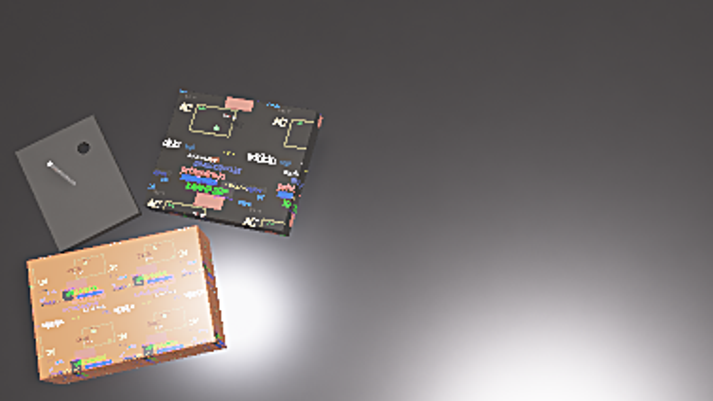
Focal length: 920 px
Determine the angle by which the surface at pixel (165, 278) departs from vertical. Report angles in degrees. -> 90
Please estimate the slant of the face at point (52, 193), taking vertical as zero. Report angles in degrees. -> 90
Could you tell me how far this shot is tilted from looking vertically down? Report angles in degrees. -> 16
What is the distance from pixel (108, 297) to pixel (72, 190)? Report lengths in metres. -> 0.15
